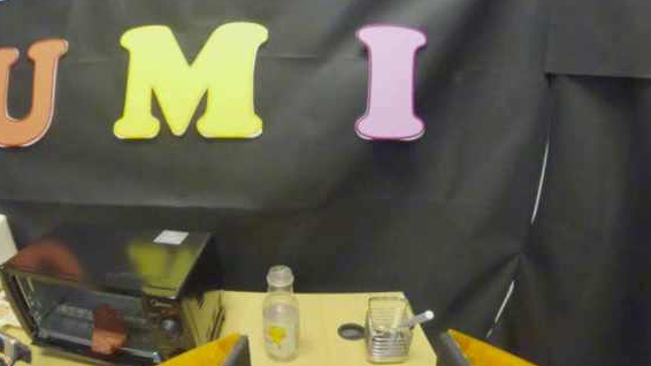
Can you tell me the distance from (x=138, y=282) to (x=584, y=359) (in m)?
0.893

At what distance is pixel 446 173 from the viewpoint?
840mm

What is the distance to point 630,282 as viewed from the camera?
19.92 inches

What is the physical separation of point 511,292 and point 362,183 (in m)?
0.562

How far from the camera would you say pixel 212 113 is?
777 mm

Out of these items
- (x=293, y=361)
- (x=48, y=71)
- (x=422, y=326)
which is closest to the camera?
(x=293, y=361)

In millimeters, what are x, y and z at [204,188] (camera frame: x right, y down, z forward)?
(-276, 11, 801)

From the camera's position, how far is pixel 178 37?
735 millimetres

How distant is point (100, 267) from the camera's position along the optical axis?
1.515 feet

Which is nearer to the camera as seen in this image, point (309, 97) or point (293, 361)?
point (293, 361)

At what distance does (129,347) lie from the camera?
493mm

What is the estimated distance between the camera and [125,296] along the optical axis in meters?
0.416

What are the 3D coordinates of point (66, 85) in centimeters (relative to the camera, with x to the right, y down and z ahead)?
(-62.7, -27.6, 69.3)

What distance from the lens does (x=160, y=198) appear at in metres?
0.793

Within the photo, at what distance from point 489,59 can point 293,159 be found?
21.76 inches

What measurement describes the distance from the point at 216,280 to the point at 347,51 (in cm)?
61.0

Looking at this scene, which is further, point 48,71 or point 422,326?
point 422,326

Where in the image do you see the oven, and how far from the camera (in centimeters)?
[105,300], 56.7 centimeters
